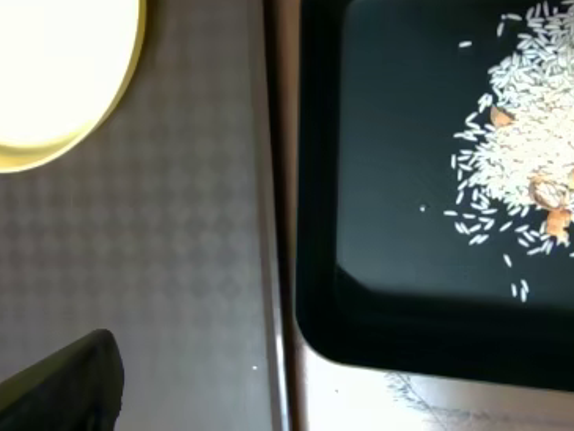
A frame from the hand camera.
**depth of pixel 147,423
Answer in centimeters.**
Somewhere near 32.2 cm.

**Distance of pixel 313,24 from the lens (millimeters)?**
Depth: 230 mm.

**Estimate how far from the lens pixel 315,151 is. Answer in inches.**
Maybe 9.7 in.

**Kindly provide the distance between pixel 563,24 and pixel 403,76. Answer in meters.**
Roughly 0.077 m in a straight line.

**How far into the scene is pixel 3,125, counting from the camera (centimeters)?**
Pixel 3,125 sits about 31.9 cm away.

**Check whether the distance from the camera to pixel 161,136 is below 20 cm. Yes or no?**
no

